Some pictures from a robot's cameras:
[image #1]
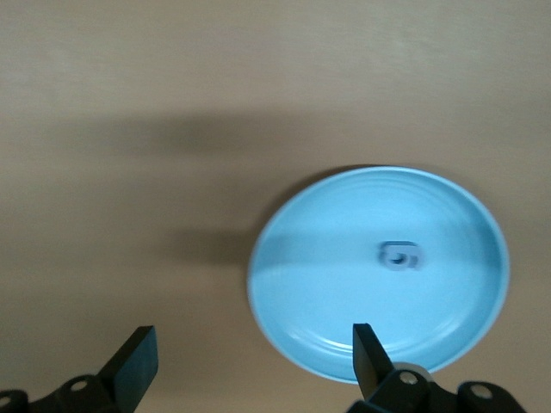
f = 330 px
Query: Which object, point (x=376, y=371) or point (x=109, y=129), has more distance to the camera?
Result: Point (x=109, y=129).
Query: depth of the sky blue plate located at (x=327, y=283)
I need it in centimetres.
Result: 28.4 centimeters.
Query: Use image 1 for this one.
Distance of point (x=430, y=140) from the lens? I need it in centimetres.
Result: 24.3 centimeters.
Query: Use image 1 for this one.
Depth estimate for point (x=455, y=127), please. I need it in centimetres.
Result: 23.9 centimeters.
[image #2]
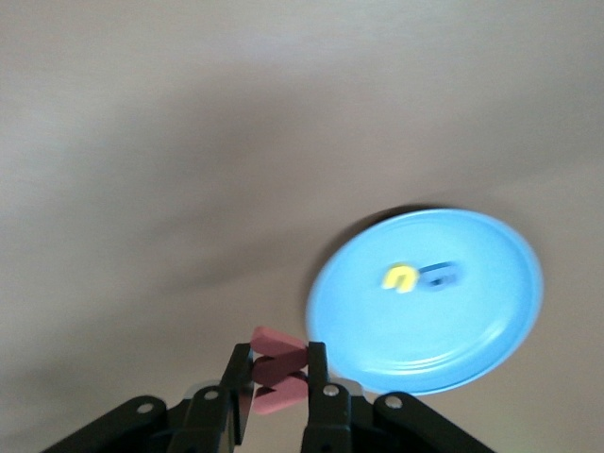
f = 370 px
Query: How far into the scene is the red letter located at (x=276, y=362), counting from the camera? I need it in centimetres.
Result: 14.6 centimeters.
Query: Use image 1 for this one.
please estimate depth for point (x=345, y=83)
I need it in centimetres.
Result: 23.5 centimeters.
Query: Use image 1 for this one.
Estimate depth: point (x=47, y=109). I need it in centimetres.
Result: 25.6 centimeters.
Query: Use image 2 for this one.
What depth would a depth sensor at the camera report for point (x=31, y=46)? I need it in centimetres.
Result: 24.6 centimeters.
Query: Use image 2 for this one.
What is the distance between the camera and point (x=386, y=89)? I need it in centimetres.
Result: 25.9 centimeters.
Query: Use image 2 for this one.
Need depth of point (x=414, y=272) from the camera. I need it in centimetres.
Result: 31.6 centimeters.
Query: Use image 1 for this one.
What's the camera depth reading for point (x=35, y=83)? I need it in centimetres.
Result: 25.0 centimeters.
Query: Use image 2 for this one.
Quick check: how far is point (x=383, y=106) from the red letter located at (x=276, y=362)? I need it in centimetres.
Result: 19.8 centimeters.
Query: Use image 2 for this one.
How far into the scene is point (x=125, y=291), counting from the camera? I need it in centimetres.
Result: 33.2 centimeters.
